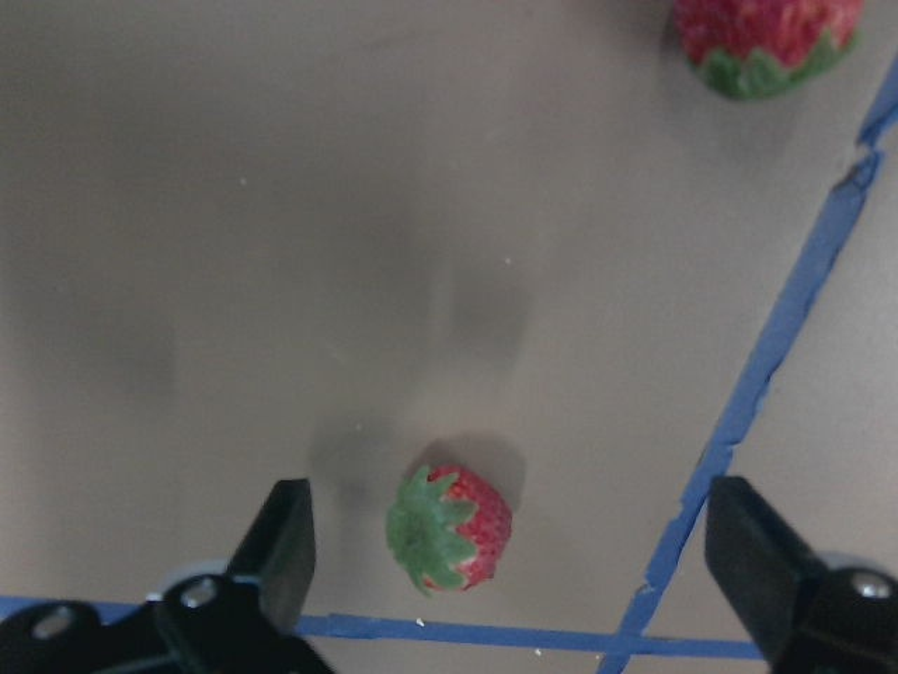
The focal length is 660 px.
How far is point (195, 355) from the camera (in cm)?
15.8
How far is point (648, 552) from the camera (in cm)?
20.4
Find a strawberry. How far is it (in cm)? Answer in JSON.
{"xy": [446, 520], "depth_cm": 16.2}
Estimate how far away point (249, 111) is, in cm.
13.2
